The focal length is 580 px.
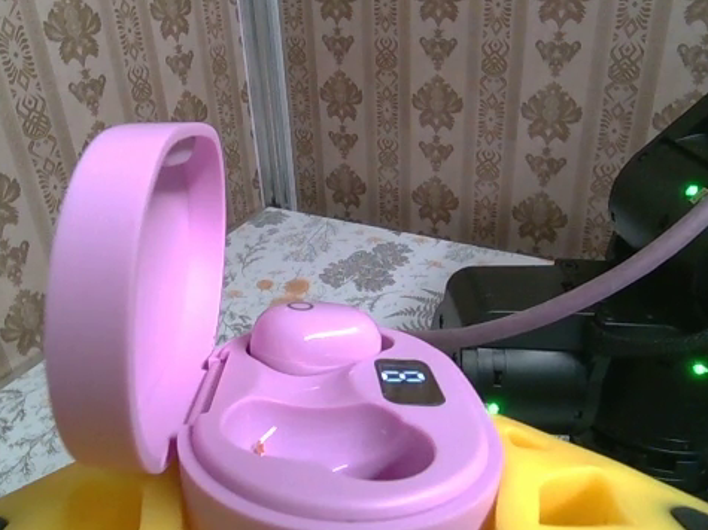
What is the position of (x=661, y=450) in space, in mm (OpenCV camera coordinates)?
(127, 77, 250)

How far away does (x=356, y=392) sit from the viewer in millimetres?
78

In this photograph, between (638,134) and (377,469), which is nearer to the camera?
(377,469)

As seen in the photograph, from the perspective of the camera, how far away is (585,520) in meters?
0.072

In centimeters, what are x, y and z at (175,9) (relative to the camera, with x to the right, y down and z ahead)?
(-21.7, -31.0, 67.6)

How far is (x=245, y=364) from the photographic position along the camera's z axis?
86 mm

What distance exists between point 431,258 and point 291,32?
0.373 m

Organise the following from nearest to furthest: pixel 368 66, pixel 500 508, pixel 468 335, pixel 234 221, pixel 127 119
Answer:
pixel 500 508 → pixel 468 335 → pixel 127 119 → pixel 368 66 → pixel 234 221

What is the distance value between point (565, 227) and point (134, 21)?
1.873 feet

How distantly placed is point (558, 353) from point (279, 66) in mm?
688

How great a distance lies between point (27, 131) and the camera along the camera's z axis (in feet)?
1.789

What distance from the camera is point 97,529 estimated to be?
0.066 m

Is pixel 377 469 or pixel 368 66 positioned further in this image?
pixel 368 66

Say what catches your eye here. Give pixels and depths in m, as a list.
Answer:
- small lit display (410, 383): 0.082 m

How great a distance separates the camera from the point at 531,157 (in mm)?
718

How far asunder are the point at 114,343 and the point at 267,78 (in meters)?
0.825

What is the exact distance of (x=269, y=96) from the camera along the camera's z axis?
0.834 metres

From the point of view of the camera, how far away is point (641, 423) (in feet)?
0.820
